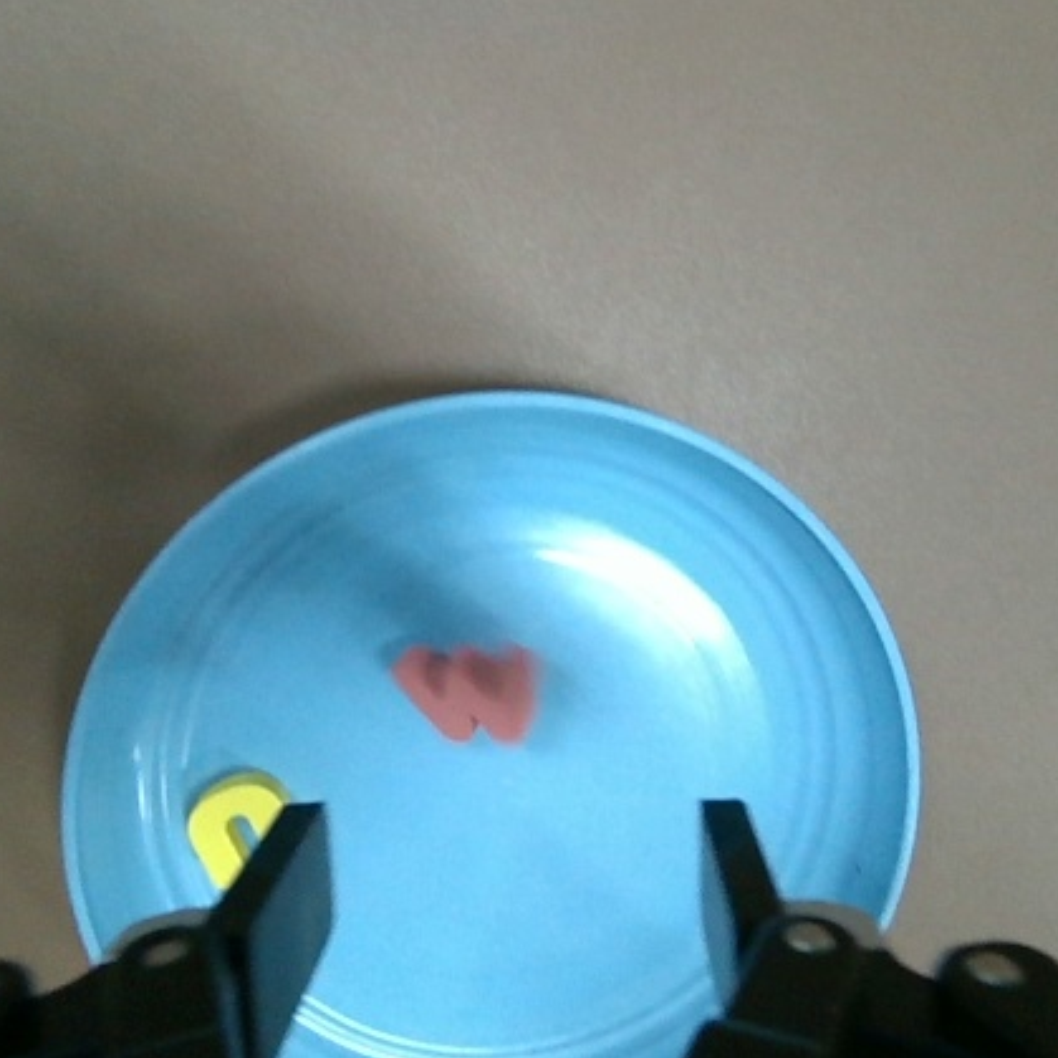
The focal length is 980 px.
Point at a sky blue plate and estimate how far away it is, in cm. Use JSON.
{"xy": [518, 907], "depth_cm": 24.7}
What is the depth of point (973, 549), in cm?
25.4
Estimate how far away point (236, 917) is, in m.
0.121
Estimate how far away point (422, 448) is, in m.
0.217
